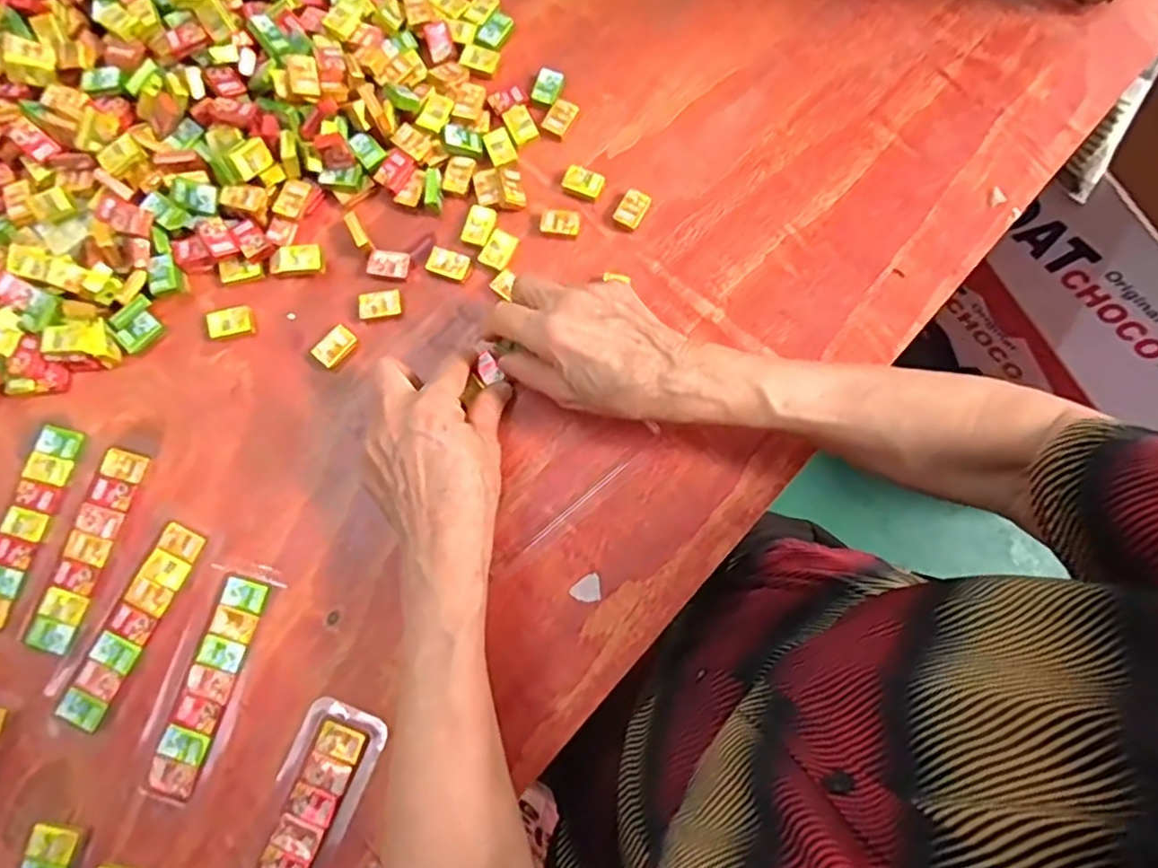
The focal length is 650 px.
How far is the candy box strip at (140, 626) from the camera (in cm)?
37.4
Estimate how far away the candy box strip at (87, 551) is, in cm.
38.2
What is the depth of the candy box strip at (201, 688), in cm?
36.9
